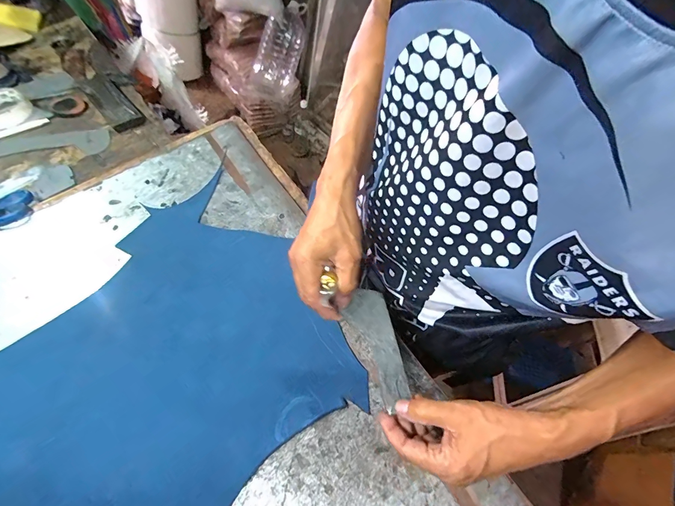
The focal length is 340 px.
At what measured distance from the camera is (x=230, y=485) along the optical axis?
0.334m

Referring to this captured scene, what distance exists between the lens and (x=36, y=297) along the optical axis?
0.422 m

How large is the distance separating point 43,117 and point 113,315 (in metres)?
0.438

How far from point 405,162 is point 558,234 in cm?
13.5

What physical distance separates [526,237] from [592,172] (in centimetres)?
6.5

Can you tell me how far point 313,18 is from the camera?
163.4cm

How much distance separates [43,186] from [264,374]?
0.478 m

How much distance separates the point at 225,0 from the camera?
1594mm

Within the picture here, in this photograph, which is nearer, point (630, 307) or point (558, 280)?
point (630, 307)

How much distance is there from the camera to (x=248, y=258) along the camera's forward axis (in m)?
0.453

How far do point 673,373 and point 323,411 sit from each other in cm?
31.0

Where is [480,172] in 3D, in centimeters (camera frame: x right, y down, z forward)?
(9.9, -5.6, 23.2)

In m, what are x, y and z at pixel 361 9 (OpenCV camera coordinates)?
(0.116, -1.192, 1.638)

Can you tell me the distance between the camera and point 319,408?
371mm

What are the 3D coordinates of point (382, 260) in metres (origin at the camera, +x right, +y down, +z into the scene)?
(0.055, 0.009, 0.411)

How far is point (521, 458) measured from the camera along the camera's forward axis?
0.268 m

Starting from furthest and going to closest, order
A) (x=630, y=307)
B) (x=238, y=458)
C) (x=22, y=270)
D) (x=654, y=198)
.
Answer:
(x=22, y=270) → (x=238, y=458) → (x=630, y=307) → (x=654, y=198)

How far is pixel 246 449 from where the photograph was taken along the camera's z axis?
1.150 ft

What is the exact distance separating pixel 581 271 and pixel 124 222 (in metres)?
0.530

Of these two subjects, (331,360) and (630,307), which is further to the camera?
(331,360)

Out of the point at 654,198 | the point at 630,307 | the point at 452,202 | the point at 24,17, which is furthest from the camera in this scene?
the point at 24,17

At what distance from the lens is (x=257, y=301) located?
0.426m

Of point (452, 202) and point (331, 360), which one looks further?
point (331, 360)
